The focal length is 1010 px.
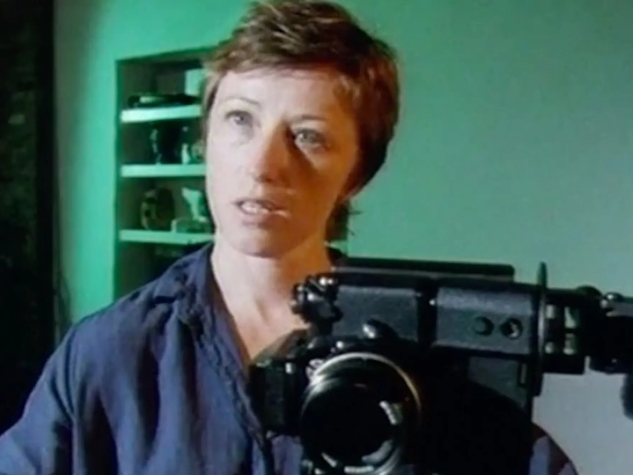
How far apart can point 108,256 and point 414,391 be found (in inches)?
88.3

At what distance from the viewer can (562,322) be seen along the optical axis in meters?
0.52

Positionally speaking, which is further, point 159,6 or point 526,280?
point 159,6

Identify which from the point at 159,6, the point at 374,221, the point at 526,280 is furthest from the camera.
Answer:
the point at 159,6

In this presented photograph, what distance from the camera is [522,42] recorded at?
178 cm

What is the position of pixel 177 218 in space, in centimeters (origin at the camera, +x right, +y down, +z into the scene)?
(-36, -5, 260)

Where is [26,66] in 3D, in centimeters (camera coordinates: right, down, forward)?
(-81, -48, 280)

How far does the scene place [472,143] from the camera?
1.83m

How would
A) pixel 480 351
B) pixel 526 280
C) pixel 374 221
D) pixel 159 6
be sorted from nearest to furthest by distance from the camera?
pixel 480 351 < pixel 526 280 < pixel 374 221 < pixel 159 6

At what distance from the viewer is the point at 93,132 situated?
271 centimetres

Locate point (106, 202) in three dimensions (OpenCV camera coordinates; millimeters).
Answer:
(-558, -92, 2678)

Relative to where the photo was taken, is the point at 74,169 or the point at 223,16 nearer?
the point at 223,16

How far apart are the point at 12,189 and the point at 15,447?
226cm

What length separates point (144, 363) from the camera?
0.70 meters

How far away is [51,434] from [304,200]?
0.24m

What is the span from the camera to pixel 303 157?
0.72 metres

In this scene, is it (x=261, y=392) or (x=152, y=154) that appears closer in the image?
(x=261, y=392)

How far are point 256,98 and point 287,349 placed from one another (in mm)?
206

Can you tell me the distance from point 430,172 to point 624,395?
55.0 inches

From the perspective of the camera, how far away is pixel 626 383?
0.49 meters

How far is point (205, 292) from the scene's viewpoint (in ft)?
2.36

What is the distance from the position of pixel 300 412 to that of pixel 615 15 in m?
1.32

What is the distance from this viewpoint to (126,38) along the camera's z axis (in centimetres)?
258
